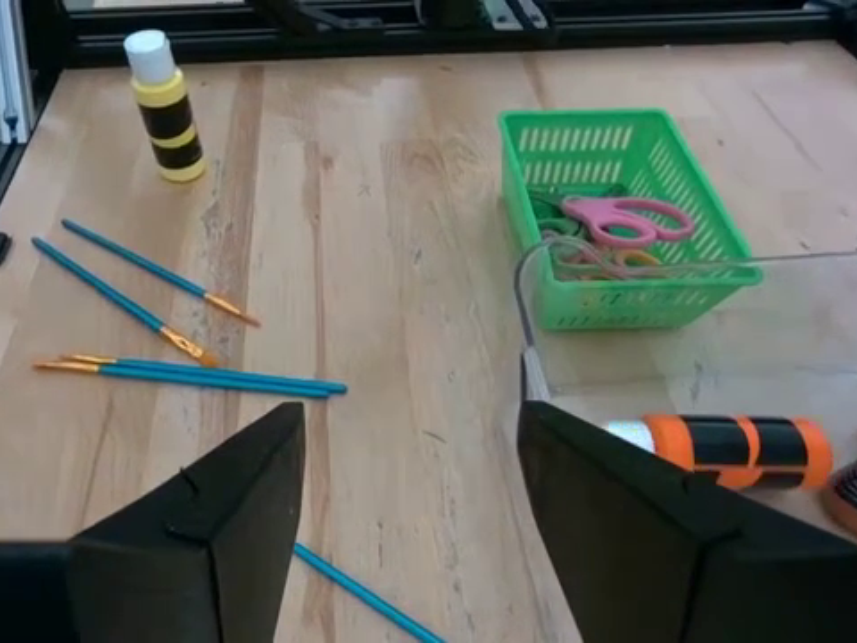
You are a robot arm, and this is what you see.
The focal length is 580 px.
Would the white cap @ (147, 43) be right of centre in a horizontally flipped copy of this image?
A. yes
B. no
A.
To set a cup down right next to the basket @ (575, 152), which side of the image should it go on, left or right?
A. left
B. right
B.
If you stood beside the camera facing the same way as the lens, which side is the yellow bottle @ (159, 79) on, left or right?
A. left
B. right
A.
